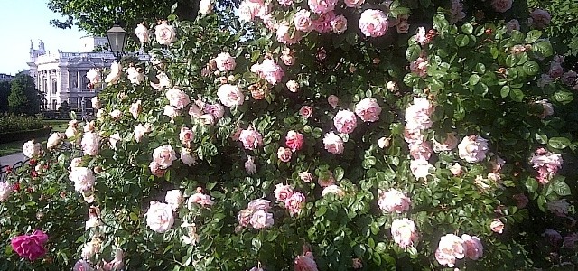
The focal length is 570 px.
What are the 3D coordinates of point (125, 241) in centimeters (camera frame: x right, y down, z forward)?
(-62, 40, 218)

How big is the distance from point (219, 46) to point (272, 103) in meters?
0.49

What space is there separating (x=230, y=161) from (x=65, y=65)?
2382 inches

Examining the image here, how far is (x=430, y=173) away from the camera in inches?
82.0

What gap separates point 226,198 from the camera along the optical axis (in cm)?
230

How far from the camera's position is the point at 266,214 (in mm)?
2096

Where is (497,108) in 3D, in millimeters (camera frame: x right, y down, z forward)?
(785, -100, 2168)

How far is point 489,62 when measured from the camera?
2119 mm

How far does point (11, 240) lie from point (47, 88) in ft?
215

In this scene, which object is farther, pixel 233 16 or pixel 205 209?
pixel 233 16

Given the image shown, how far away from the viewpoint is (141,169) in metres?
2.49

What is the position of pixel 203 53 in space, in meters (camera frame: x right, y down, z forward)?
(-0.42, -0.41, 2.86)

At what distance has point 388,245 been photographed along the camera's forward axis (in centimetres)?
204

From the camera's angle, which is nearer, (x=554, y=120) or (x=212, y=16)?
(x=554, y=120)

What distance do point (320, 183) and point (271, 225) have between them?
0.33 m

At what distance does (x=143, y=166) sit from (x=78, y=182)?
27 cm

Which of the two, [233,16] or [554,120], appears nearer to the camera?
[554,120]

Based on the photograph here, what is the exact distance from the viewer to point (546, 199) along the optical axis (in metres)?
2.08

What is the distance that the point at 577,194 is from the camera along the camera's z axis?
2396 mm

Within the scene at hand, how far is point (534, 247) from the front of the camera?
2.46 m

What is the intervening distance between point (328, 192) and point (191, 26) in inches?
48.0
